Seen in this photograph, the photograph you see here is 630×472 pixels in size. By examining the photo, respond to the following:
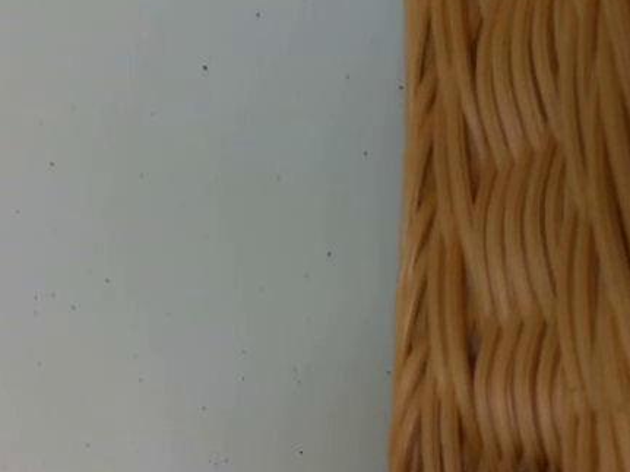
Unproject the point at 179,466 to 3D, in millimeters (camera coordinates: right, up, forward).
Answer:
(-33, -56, 214)

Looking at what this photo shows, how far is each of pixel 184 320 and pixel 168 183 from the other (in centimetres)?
3.4

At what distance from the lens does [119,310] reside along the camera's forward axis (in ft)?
0.69

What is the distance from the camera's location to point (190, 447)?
21.6cm

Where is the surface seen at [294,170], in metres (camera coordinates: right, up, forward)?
(-0.006, 0.018, 0.243)

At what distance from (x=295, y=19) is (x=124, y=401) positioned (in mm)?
113

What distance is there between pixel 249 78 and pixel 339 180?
0.04 m

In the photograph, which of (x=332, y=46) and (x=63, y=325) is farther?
(x=332, y=46)

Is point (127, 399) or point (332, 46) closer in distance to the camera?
point (127, 399)

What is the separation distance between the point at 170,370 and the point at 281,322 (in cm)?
3.4

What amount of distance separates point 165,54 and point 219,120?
2.1cm

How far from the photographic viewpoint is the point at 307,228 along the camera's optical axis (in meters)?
0.24

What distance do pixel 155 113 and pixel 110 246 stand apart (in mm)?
36

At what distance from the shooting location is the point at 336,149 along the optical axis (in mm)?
252

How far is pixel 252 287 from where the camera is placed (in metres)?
0.23

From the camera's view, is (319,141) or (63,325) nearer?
(63,325)

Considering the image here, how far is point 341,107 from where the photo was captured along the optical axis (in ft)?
0.83

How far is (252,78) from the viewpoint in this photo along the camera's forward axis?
0.24 meters

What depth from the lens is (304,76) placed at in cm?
24.8

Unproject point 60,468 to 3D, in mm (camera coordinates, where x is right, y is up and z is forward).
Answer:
(-58, -53, 198)

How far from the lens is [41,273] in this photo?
201mm
